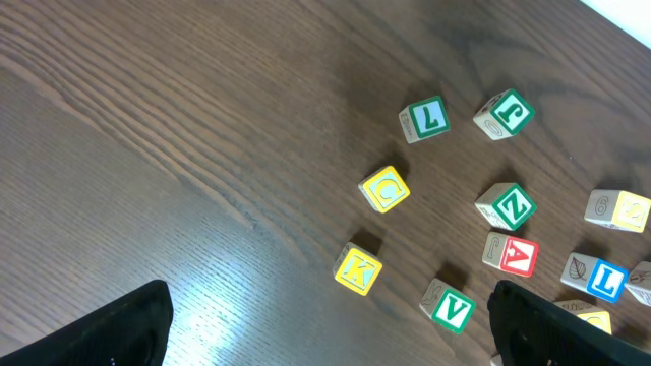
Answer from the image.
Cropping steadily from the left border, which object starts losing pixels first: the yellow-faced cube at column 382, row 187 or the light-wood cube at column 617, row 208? the yellow-faced cube
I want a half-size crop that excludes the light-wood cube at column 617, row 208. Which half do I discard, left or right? right
